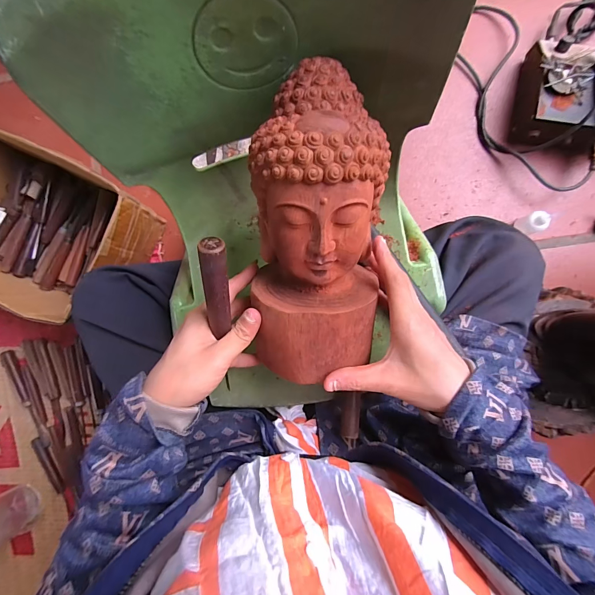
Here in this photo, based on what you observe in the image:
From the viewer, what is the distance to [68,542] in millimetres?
256

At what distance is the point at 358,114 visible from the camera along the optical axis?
23.1 cm

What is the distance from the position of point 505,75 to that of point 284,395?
2.280ft

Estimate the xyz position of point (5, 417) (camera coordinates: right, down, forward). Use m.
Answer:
(-0.589, 0.243, 0.676)

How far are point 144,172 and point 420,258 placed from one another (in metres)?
0.302

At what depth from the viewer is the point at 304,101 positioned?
0.225 m

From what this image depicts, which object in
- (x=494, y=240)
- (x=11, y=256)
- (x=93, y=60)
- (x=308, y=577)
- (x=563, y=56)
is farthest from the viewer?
(x=11, y=256)

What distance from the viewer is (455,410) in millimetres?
252

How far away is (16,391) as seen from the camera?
0.665 metres

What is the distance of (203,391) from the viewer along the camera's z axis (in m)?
0.263

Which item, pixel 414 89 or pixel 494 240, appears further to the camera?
pixel 494 240

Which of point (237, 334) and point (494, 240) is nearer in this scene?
point (237, 334)

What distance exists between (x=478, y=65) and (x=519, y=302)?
49.1 centimetres

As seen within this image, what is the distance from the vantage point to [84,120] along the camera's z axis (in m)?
0.245

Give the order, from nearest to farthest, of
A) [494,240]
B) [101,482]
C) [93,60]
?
1. [93,60]
2. [101,482]
3. [494,240]

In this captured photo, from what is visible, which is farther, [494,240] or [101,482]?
[494,240]

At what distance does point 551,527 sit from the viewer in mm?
252

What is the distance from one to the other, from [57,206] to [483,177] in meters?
0.804

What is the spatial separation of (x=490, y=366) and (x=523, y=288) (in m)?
0.105

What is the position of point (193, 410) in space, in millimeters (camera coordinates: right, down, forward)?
(-84, 92, 270)

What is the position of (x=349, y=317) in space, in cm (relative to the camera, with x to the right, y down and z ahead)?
(4.2, 1.6, 26.7)

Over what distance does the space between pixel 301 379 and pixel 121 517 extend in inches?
6.85

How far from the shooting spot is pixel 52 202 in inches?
24.87
